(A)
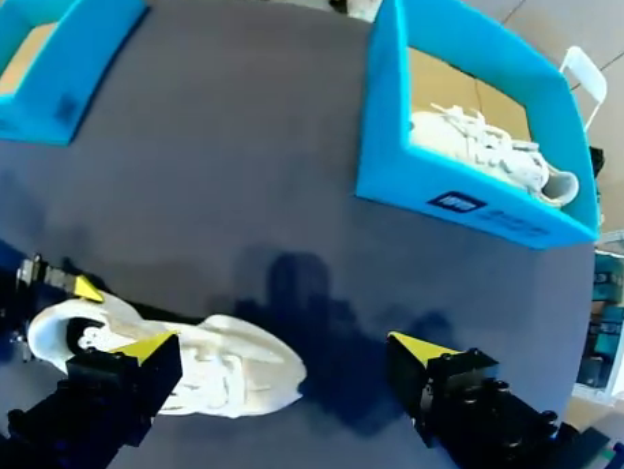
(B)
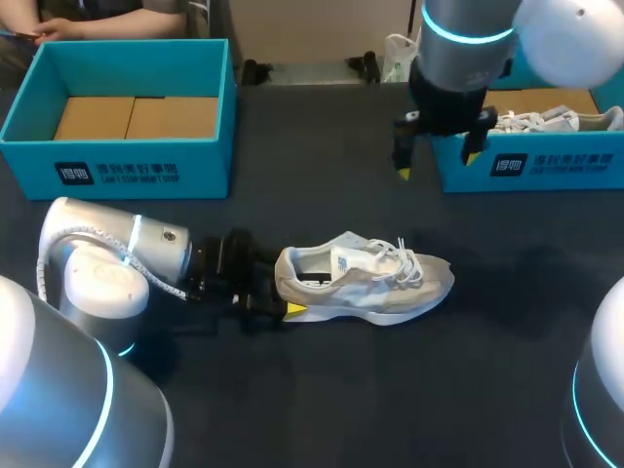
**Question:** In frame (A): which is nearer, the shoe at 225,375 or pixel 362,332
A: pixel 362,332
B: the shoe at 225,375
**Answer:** B

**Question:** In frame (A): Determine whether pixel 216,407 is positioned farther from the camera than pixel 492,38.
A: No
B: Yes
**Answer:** A

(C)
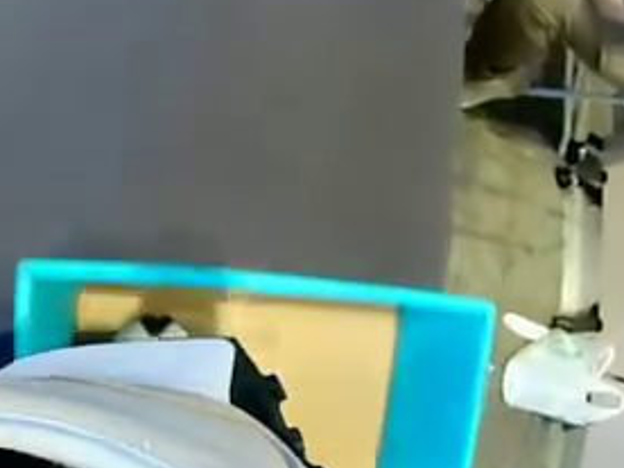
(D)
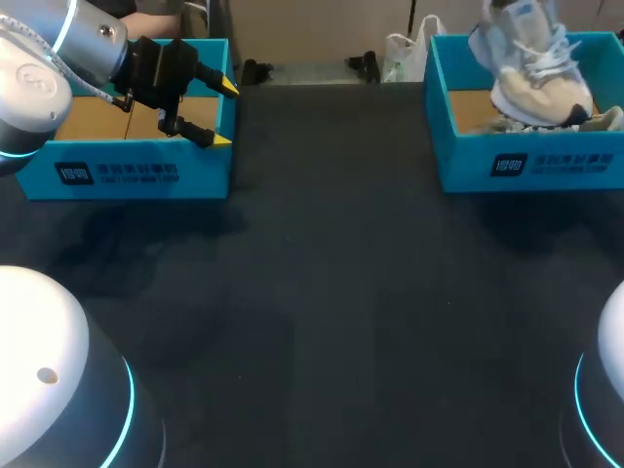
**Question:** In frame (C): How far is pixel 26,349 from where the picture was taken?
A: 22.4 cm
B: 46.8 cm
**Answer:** A

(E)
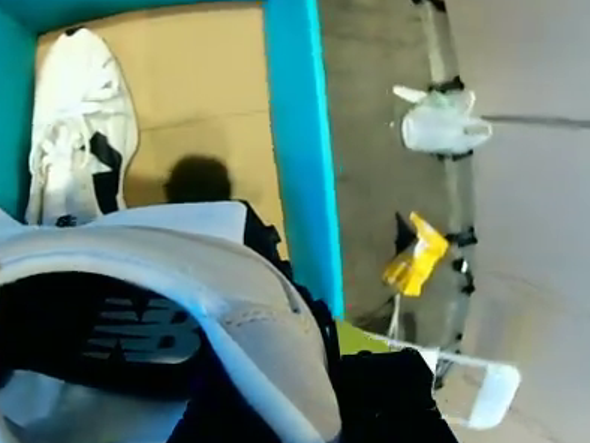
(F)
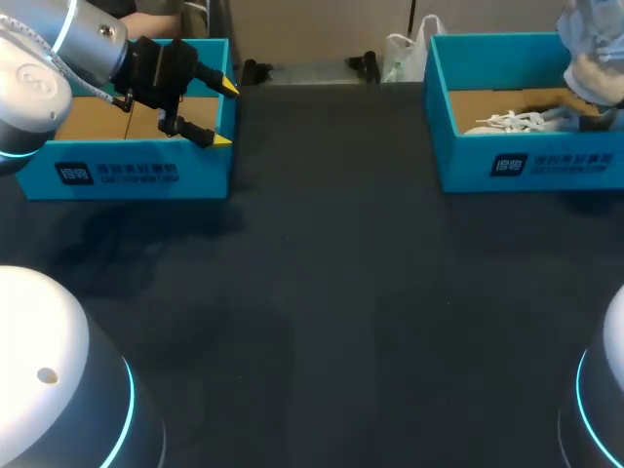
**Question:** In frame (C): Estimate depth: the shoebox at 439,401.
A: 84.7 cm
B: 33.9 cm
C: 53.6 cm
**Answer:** B

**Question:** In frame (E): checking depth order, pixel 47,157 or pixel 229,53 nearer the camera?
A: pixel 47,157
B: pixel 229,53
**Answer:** A

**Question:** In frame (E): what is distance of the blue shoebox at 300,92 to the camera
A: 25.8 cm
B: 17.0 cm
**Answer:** A

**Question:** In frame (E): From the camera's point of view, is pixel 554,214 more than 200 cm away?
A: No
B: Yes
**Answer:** A

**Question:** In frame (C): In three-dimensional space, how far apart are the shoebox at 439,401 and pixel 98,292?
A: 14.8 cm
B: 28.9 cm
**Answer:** B

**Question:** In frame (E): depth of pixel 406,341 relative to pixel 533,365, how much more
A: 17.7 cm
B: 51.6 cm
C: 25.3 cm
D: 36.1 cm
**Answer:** B

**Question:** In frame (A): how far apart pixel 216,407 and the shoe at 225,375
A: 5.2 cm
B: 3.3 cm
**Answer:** B

